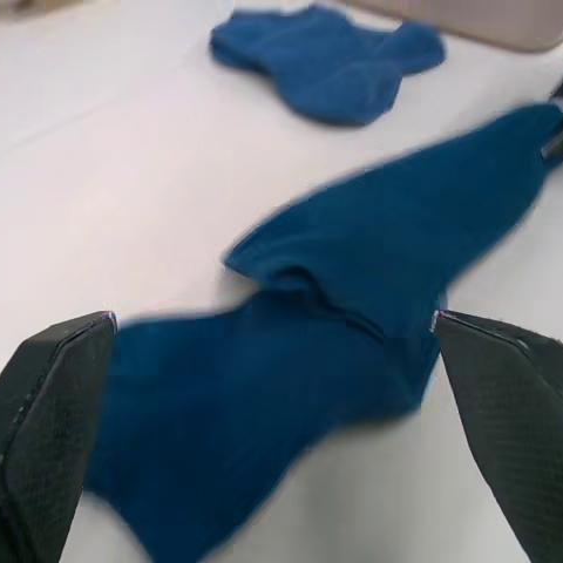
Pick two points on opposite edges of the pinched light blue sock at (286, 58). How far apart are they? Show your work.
Physical size ≈ 14.3 cm
Opposite edges: (210, 45), (402, 78)
Size in the image = √((402 − 210)² + (78 − 45)²) = 195 px
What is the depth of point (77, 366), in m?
0.078
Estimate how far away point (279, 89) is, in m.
0.308
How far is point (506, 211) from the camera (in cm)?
22.3
